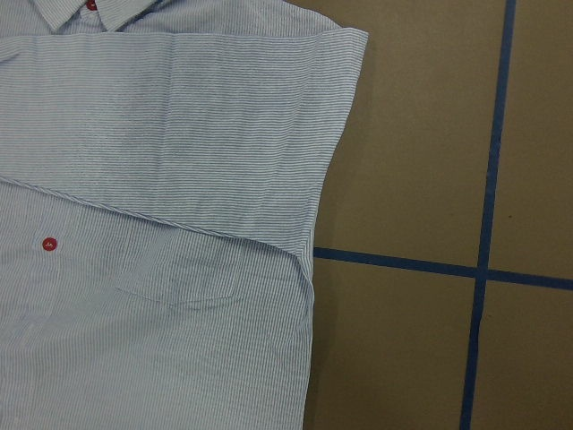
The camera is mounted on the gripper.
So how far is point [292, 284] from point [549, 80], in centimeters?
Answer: Around 32 centimeters, point to point.
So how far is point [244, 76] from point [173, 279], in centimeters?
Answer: Around 20 centimeters, point to point.
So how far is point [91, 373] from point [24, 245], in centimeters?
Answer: Around 13 centimeters, point to point.
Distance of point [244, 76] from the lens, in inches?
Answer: Somewhere near 16 inches.
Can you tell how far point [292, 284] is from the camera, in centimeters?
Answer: Roughly 39 centimeters.
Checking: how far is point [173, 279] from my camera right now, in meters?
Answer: About 0.38 meters from the camera.
